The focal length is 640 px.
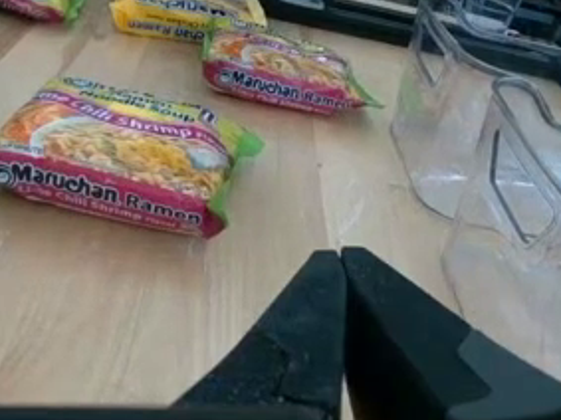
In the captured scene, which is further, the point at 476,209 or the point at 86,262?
the point at 476,209

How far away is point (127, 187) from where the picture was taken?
1.030 feet

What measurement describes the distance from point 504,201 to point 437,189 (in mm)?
135

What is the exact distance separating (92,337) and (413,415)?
0.729 ft

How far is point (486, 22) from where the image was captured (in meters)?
0.787

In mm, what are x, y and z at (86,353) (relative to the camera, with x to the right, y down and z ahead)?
(-78, 58, 261)

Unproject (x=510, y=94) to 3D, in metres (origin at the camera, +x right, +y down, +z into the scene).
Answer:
(0.119, -0.060, 0.327)

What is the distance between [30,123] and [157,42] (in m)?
0.240

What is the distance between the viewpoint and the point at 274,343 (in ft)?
0.233

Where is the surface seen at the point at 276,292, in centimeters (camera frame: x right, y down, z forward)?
(-0.2, 4.0, 31.8)

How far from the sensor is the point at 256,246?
0.345 meters

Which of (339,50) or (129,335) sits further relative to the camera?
(339,50)

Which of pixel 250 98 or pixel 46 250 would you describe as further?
pixel 250 98

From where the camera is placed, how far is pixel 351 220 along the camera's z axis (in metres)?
0.386

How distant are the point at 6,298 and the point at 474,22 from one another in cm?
68.1

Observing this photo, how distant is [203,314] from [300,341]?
8.98 inches

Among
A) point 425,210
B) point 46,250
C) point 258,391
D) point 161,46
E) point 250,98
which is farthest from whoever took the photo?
point 161,46

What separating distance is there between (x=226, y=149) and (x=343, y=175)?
0.306ft

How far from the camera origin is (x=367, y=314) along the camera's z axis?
0.083 meters

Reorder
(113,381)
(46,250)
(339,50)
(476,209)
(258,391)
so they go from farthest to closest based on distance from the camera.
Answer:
(339,50)
(476,209)
(46,250)
(113,381)
(258,391)

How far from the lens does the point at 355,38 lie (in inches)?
26.73

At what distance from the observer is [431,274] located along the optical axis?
360 mm

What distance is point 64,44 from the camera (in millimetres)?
497
